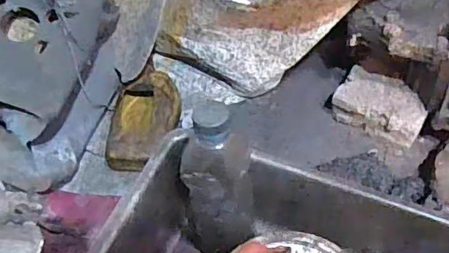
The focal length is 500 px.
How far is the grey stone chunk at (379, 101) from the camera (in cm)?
94.6
